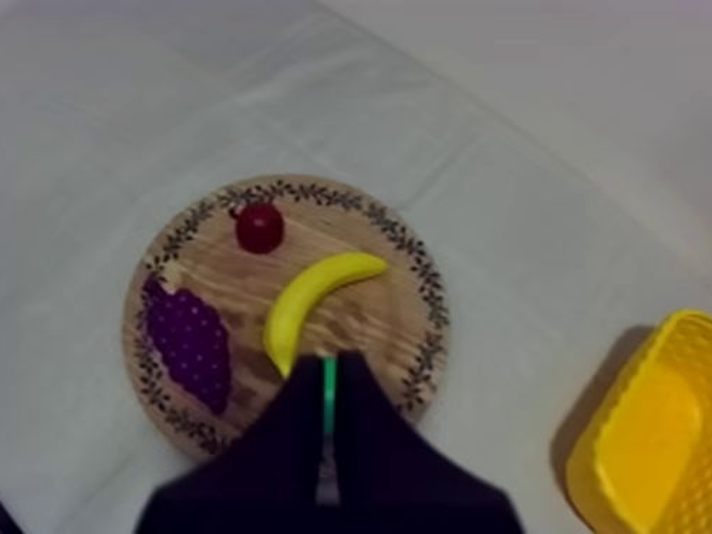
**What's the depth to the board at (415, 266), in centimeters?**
53.7cm

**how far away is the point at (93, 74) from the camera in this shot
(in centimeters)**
61.7cm

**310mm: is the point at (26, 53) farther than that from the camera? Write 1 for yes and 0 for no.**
1

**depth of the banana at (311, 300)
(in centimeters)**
49.2cm

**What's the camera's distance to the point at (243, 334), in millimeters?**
501mm

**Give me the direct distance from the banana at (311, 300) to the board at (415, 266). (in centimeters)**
11.1cm

